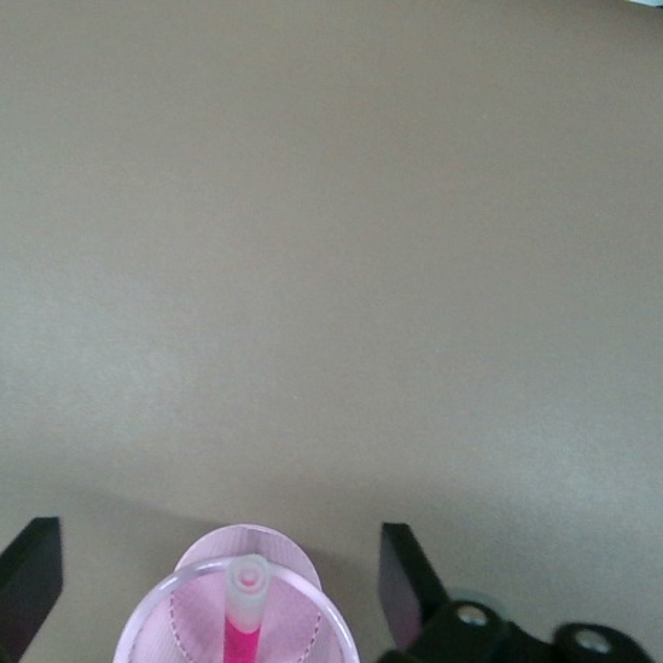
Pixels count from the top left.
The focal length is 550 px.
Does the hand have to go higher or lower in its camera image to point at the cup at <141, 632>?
Down.

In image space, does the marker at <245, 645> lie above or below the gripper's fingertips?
Below.

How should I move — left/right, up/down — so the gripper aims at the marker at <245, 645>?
0.006 metres to the right / 0.060 metres down.

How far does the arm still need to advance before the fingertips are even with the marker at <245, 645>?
0.047 metres.

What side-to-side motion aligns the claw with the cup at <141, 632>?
0.034 metres to the left.

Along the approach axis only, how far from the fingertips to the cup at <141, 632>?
0.044 metres.

